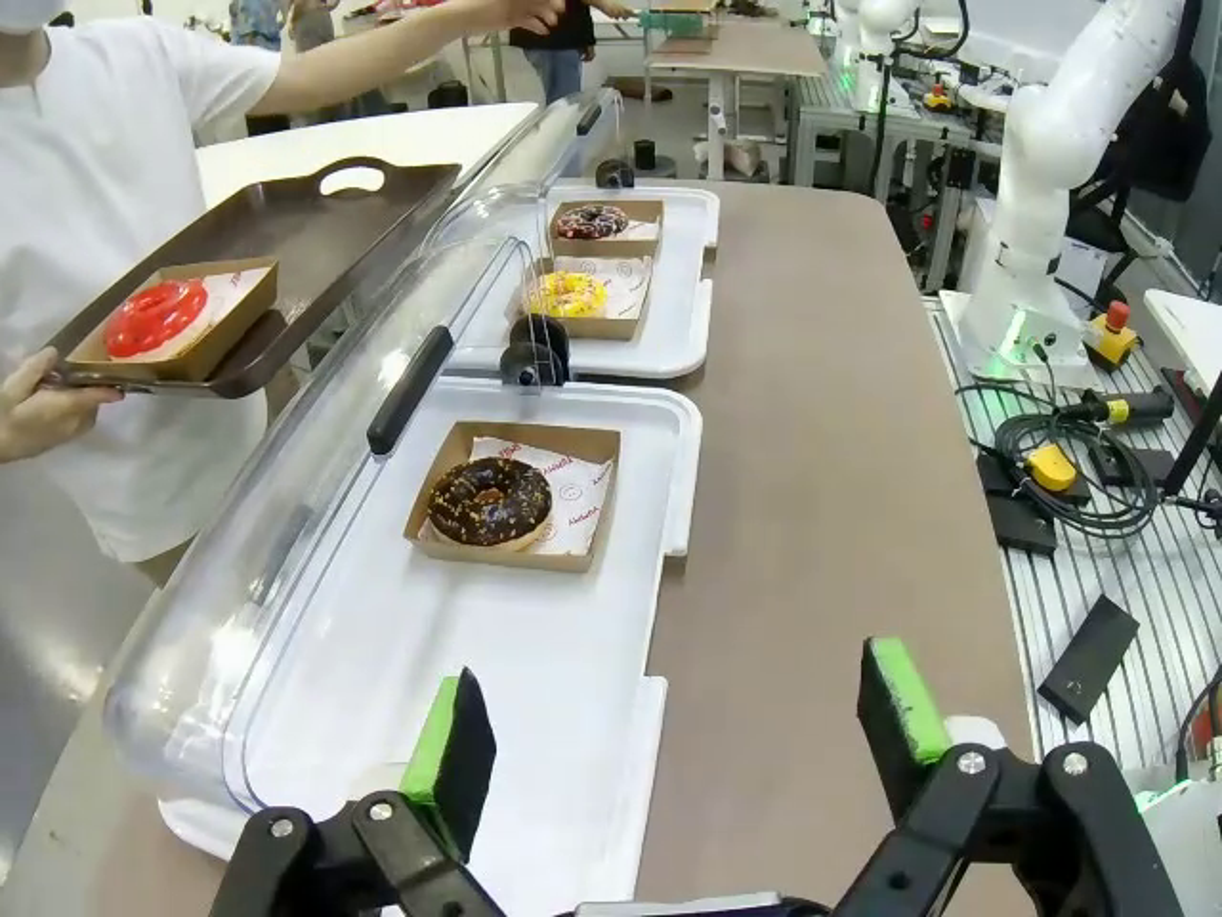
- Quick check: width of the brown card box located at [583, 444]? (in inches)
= 5.9
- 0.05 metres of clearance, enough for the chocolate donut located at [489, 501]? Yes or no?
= No
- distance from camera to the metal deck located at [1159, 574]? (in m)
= 0.618
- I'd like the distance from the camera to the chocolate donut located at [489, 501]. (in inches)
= 20.0
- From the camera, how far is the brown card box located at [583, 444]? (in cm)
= 56.1
